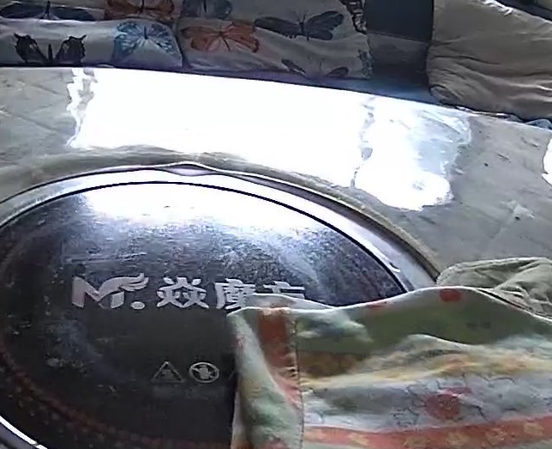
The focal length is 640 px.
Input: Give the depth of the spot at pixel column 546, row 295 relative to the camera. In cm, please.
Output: 31.2
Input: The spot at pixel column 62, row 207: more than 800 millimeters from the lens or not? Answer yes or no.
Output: no
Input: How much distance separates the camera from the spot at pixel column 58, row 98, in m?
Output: 0.494
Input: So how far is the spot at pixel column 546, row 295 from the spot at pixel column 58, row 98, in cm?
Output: 39.0
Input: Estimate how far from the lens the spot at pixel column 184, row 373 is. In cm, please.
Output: 25.5
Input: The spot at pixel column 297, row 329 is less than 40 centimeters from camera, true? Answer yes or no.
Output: yes
